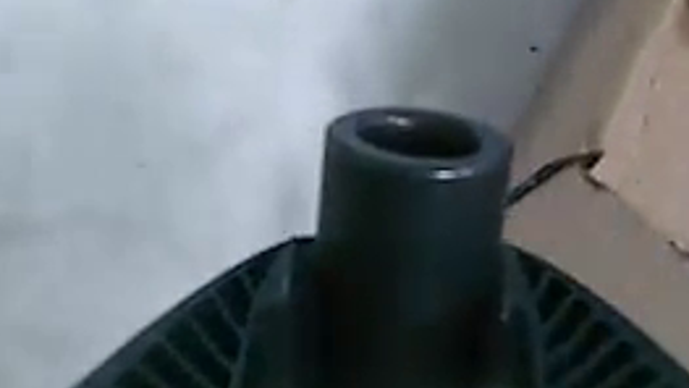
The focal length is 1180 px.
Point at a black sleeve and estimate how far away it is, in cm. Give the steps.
Location: (391, 365)
Endpoints: (306, 291), (501, 310)
Size in the image = √((501 - 306)² + (310 - 291)²) = 196 px
True size ≈ 2.1 cm
Depth = focal length × true size / size in the image = 1180 × 2.1 / 196 = 12.6 cm
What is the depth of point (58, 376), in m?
0.169
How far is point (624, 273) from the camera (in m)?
0.164
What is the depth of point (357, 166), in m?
0.120
